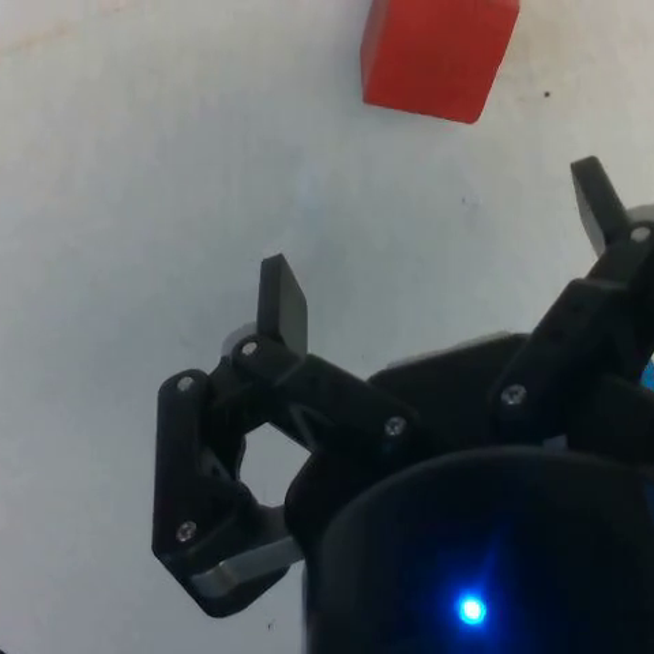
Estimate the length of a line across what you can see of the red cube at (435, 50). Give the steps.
Actual size ≈ 5.7 cm
Opposite edges: (364, 37), (499, 63)
Apparent size = √((499 − 364)² + (63 − 37)²) = 137 px
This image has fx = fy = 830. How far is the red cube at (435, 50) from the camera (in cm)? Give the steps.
Distance = focal length × actual size ÷ apparent size = 830 × 5.7 ÷ 137 = 34.5 cm
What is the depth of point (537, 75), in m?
0.38
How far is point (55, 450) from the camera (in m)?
0.54
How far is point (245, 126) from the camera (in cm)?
39.1
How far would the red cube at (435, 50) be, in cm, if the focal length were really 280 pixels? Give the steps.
Distance = focal length × actual size ÷ apparent size = 280 × 5.7 ÷ 137 = 11.6 cm
